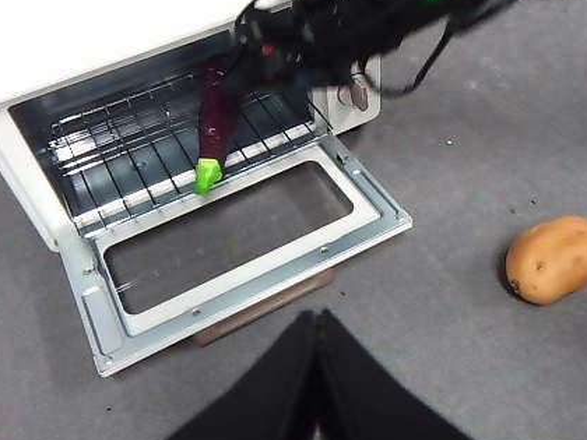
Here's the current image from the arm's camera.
The potato at pixel (558, 257), relative to the gripper: left side or right side? Tell me briefly. It's right for the potato at pixel (558, 257).
What is the remaining forward travel for the fingers to reach the potato at pixel (558, 257)? Tell me briefly. 0.365 meters along the approach axis.
